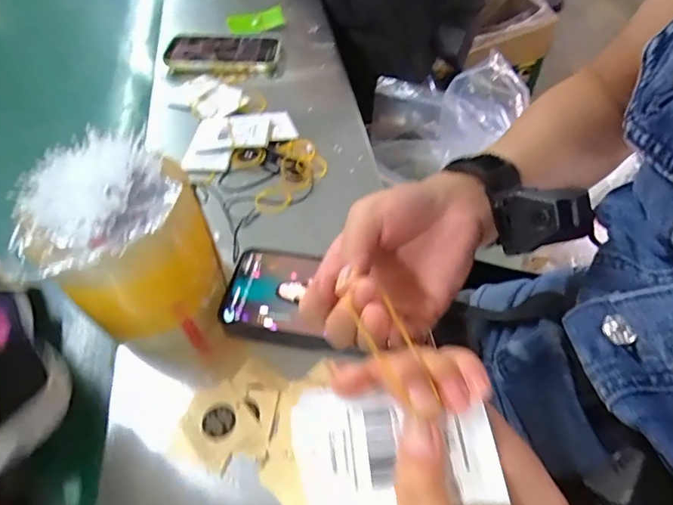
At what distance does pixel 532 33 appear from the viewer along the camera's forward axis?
1294 mm

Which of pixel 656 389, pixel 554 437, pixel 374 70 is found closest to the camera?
pixel 656 389

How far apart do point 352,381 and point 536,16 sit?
1.421m

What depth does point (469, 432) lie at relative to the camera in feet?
0.613

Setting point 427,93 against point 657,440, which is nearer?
point 657,440

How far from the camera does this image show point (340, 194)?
45.0 cm

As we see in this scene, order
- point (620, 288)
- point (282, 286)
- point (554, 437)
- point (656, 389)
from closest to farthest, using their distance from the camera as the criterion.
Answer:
1. point (656, 389)
2. point (620, 288)
3. point (554, 437)
4. point (282, 286)

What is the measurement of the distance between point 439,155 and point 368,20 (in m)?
0.252

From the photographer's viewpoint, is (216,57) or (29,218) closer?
(29,218)

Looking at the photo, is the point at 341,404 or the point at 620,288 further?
the point at 620,288

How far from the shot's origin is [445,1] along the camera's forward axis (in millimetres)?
777

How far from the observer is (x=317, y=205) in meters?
0.444

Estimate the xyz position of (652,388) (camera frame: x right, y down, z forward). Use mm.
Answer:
(162, 70, 232)

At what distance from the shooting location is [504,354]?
36.6 centimetres

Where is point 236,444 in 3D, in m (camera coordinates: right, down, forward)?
(-0.067, 0.128, 0.299)

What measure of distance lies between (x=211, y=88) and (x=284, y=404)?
1.356ft

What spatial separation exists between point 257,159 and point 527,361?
31.7 centimetres

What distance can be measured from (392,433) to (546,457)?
0.178 meters

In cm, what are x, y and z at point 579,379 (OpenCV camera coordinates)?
(16.5, 8.6, 30.6)

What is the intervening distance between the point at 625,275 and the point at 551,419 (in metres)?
0.113

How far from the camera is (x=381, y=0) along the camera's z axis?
75.8 centimetres

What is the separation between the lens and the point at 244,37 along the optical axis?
0.630 metres

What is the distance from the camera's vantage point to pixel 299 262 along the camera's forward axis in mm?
378
